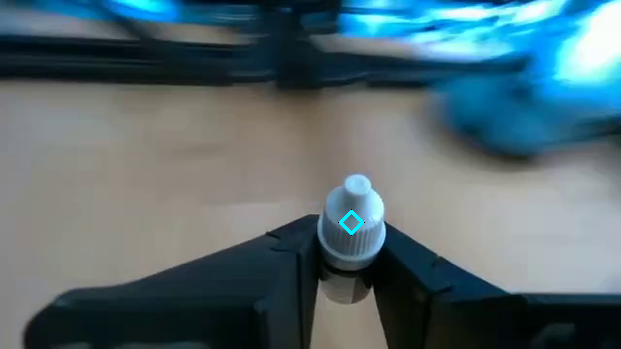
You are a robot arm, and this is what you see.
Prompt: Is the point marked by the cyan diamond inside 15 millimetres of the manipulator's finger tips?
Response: no

